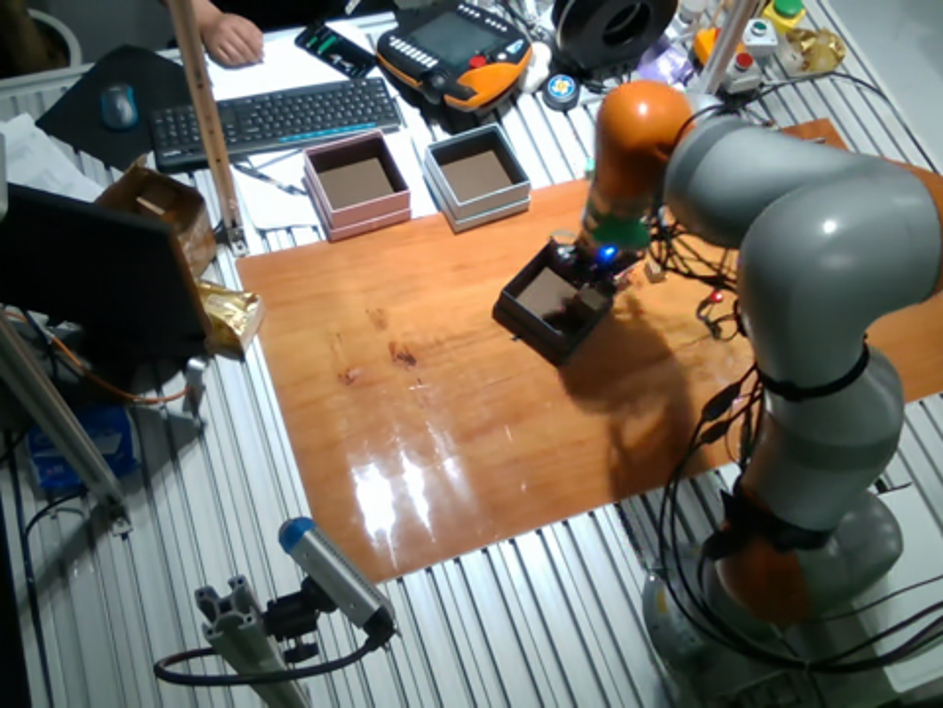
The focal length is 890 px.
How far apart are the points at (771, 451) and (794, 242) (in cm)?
25.5
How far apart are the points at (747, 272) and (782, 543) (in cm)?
30.7
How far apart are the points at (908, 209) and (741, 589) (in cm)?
43.4
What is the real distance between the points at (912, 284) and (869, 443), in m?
0.173
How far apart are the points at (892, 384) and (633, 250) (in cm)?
58.9
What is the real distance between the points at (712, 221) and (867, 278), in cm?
21.3
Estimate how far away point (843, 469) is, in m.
0.873
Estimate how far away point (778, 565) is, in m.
0.930
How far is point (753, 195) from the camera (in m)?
0.899
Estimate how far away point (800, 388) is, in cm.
83.5
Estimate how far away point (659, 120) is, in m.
1.061
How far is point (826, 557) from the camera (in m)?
0.927
